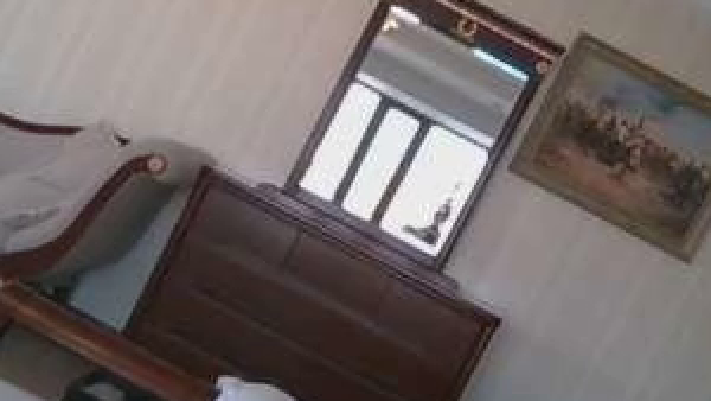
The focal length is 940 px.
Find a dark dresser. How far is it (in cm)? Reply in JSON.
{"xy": [261, 290], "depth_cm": 324.2}
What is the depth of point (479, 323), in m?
3.23
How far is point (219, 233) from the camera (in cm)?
323.4
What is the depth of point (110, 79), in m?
3.69
